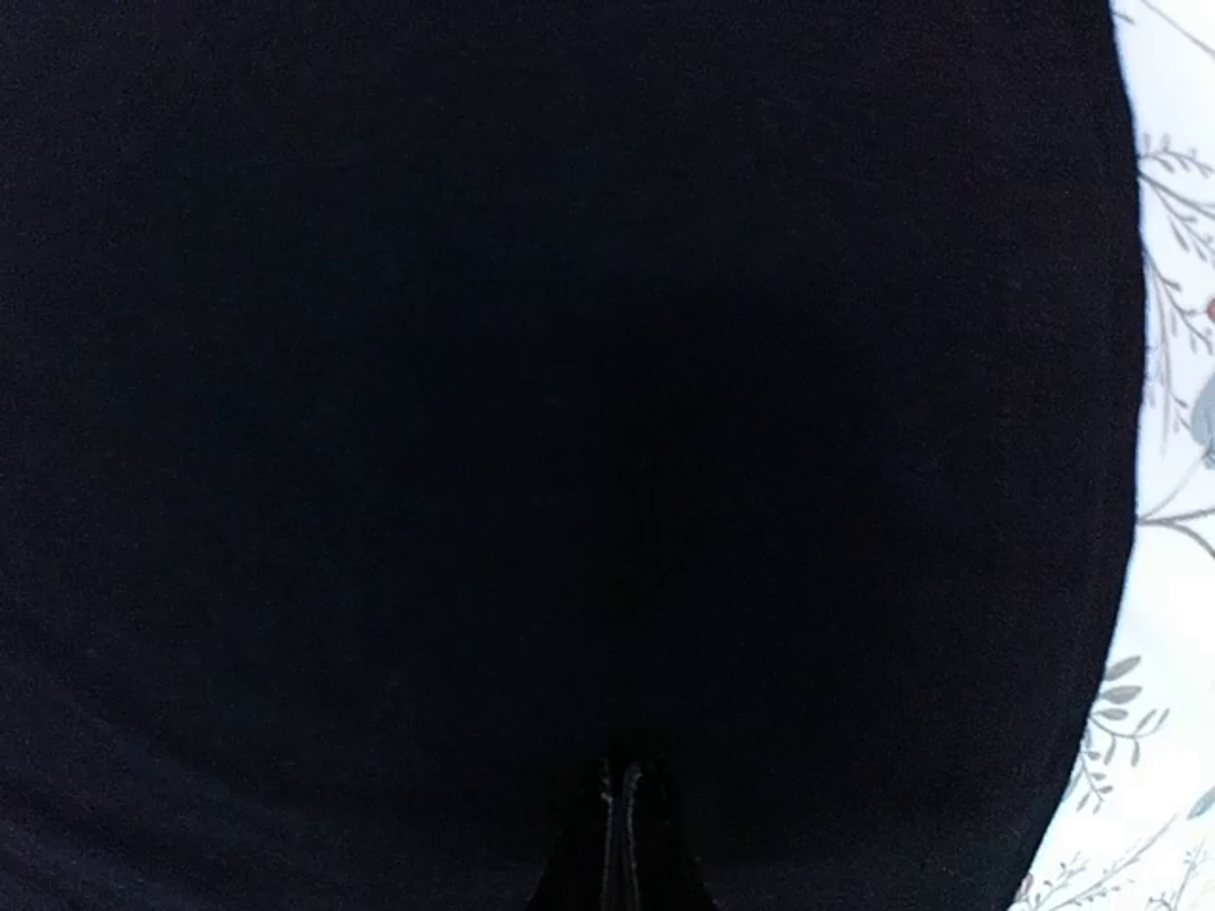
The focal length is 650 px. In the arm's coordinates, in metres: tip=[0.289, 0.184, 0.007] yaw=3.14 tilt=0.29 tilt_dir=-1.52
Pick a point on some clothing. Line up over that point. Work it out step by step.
Clothing: at (517, 388)
Where the gripper would land: (618, 786)
Gap right in the picture ≈ -0.012 m
Gap up in the picture ≈ 0.062 m
Picture right, in the arm's axes = (cos(yaw), sin(yaw)) = (cos(3.14), sin(3.14)) = (-1.000, 0.002)
Picture up, in the arm's axes = (-sin(yaw), cos(yaw)) = (-0.002, -1.000)
Move = gap right × picture right + gap up × picture up = -0.012 × (-1.000, 0.002) + 0.062 × (-0.002, -1.000) = (0.012, -0.062) m
Target = tip + move = (0.289, 0.184) + (0.012, -0.062) = (0.301, 0.122) m
Distance to move = √(0.012² + (-0.062)²) = 0.063 m
Lined up already (within 0.02 m)? 0.063 ≥ 0.02, so no
